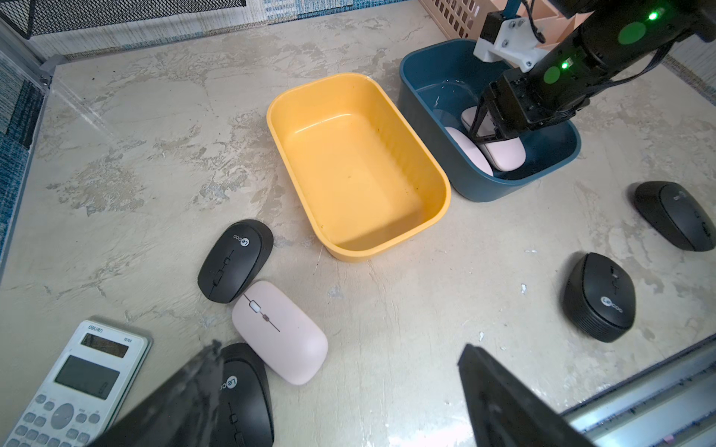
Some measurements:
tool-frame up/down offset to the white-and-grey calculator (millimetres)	152 down
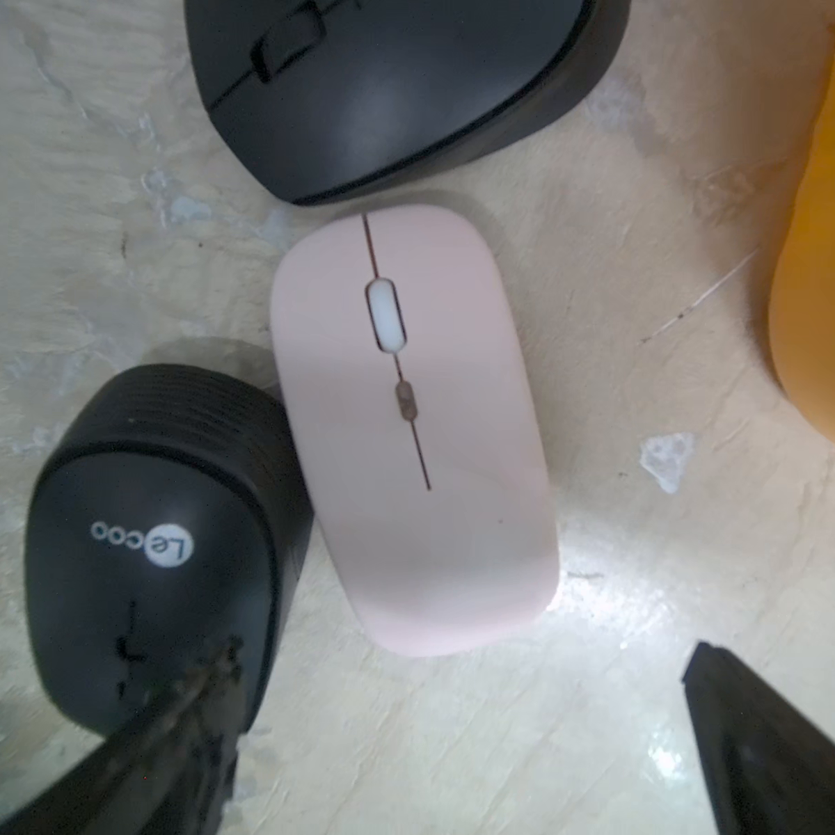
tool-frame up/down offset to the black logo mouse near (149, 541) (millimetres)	20 up
